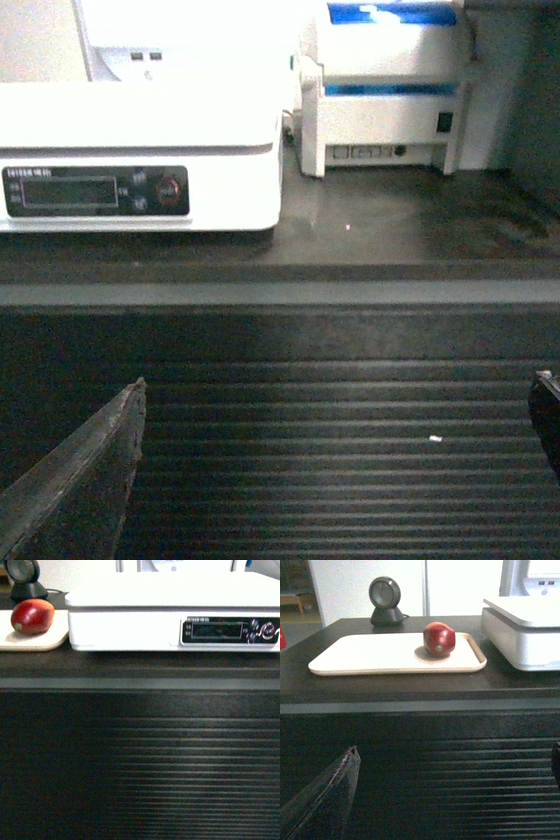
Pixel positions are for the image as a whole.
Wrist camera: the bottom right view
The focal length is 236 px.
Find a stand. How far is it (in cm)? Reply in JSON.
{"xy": [385, 601], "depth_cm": 67.6}
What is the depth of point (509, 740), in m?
0.359
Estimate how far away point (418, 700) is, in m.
0.332
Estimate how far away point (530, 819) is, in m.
0.447
